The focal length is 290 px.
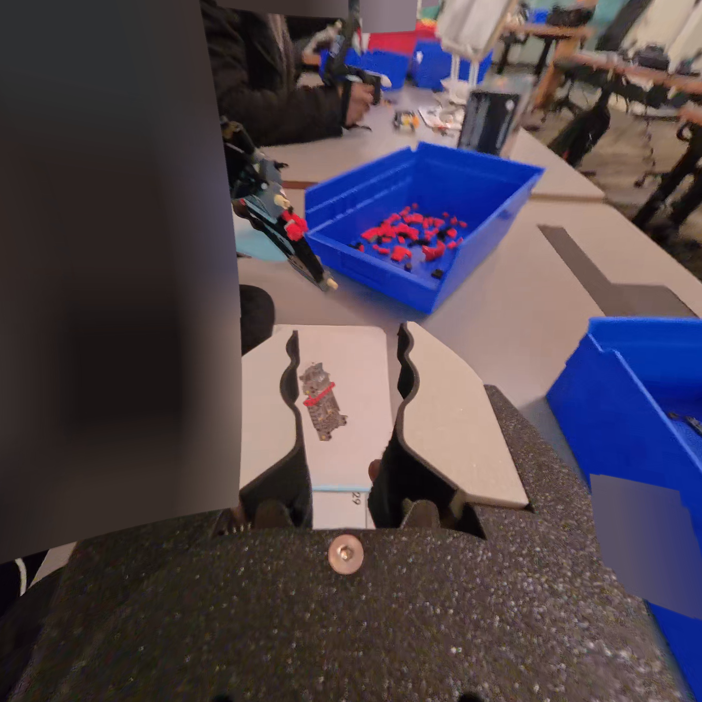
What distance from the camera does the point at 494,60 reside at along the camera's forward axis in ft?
13.950

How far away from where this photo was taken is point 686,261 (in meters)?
1.778

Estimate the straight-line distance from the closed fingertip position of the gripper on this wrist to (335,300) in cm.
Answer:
25.7

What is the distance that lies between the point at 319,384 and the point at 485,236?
26.7 cm

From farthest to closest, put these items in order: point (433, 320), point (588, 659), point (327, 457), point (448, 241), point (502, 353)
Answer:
point (448, 241) > point (433, 320) > point (502, 353) > point (327, 457) > point (588, 659)

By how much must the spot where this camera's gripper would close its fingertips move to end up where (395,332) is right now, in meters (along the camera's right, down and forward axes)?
(0.056, -0.013, 0.218)

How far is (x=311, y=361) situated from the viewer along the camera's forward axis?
326 mm

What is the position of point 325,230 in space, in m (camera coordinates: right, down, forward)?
(-0.037, -0.171, 0.419)

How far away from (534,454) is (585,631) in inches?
1.35

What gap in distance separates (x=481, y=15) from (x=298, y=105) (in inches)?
20.31

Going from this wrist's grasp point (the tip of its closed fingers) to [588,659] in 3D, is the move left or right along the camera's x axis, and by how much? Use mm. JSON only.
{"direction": "right", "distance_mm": 32}

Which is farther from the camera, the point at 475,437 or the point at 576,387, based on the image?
the point at 576,387

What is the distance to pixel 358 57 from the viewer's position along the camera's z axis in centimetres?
108.6

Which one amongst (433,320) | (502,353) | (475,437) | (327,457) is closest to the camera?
(475,437)

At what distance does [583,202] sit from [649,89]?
1934mm

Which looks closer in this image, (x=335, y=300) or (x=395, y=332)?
(x=395, y=332)

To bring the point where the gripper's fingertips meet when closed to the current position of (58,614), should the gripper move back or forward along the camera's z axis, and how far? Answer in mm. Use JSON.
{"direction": "back", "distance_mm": 97}

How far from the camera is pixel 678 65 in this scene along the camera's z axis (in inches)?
61.53

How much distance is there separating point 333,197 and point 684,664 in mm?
522

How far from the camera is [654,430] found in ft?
0.629

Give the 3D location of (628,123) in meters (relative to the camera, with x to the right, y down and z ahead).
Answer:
(3.457, -2.842, 3.672)

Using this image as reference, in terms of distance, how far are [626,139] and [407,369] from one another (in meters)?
5.105

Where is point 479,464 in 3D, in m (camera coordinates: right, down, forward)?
(0.030, 0.026, 0.068)

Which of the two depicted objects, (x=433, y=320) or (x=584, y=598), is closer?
(x=584, y=598)

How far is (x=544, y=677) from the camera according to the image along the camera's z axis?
0.038 metres

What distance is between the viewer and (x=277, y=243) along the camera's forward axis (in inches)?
8.92

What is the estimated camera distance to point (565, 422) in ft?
0.921
